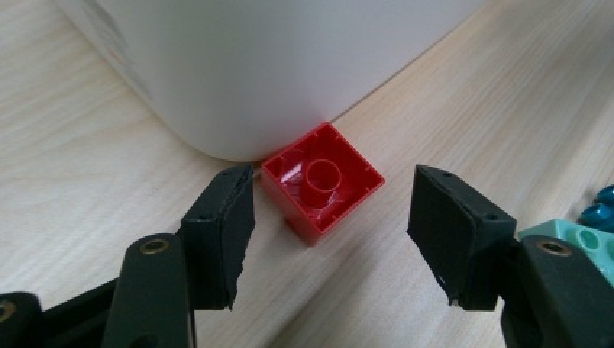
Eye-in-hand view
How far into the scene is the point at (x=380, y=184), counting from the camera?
11.0cm or so.
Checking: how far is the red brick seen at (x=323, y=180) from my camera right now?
The depth is 11.6cm.
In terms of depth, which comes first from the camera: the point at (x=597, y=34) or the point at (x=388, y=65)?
The point at (x=388, y=65), it seems.
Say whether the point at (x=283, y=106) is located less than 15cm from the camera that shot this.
Yep.
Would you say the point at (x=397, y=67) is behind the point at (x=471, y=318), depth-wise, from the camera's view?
Yep.
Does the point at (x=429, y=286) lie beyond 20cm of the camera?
Nope.
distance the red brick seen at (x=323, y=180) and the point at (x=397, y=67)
~7.2cm
